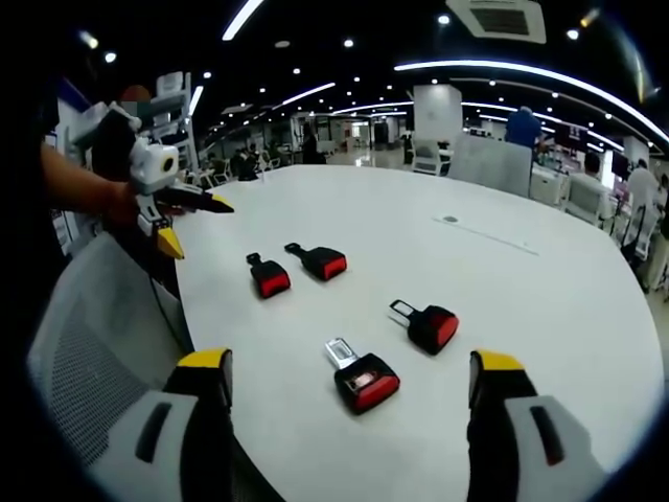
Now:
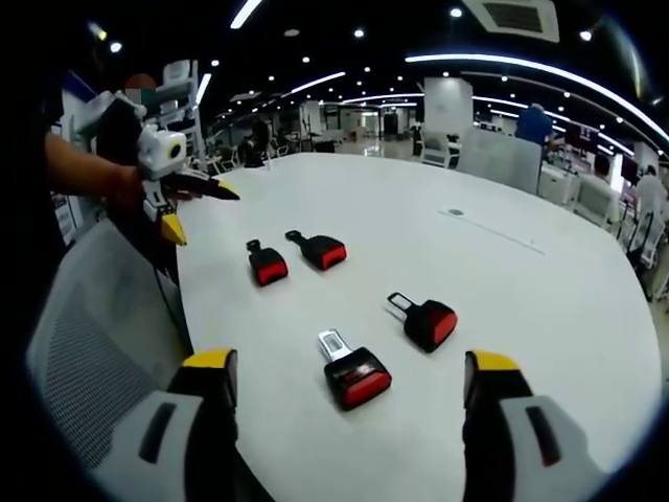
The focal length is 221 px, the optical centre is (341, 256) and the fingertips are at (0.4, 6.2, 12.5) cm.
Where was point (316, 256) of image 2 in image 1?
[317, 267]
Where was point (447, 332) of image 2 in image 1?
[450, 334]
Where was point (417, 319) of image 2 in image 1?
[420, 324]
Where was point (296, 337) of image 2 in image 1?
[302, 347]
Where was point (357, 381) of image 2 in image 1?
[368, 385]
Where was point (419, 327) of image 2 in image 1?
[422, 332]
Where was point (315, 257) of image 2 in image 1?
[316, 268]
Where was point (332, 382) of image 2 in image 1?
[343, 388]
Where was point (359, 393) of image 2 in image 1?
[369, 397]
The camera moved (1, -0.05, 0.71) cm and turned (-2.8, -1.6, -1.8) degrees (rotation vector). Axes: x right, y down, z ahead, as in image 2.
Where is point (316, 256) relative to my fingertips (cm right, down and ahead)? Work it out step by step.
In image 1: (317, 267)
Lens distortion: small
With the camera's turn undone = (317, 267) rotated by (2.8, 1.6, 1.8) degrees = (323, 256)
Disparity in x = 323 - 316 = 7 px, too small to triangulate
Depth ≈ 33.6 cm
Right of the camera = (x - centre x) · depth / focal length = (316 - 341) · 33.6 / 221 = -3.8 cm
Down from the camera = (y - centre y) · depth / focal length = (256 - 256) · 33.6 / 221 = 0.0 cm
Offset = (right, down, depth) - fingertips = (-3.8, 0.0, 33.6) - (0.4, 6.2, 12.5) = (-4.2, -6.2, 21.1) cm
Would closing now pinch that exact spot? no
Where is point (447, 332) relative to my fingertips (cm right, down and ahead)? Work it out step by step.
In image 1: (450, 334)
Lens distortion: too large to triangulate
Depth ≈ 20.8 cm
Right of the camera ≈ 11.4 cm
Down from the camera ≈ 8.1 cm
Offset = (right, down, depth) - fingertips = (11.4, 8.1, 20.8) - (0.4, 6.2, 12.5) = (11.0, 1.9, 8.3) cm
Would closing now pinch that exact spot? no
